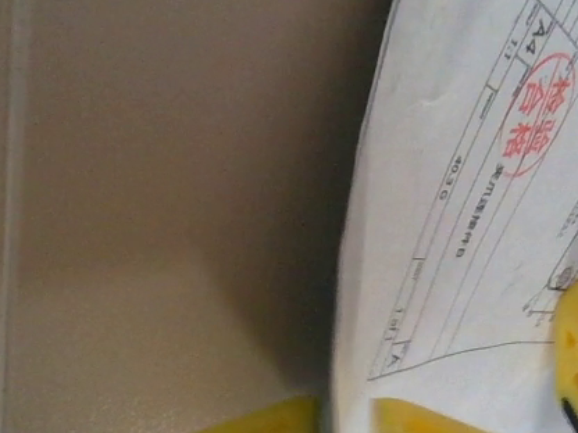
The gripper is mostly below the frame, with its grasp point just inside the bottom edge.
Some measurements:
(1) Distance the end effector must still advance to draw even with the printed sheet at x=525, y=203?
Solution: About 0.05m.
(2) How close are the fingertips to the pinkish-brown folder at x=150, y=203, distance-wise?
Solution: About 0.05m.
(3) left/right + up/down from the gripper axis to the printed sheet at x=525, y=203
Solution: Right: 0.04m / up: 0.02m.
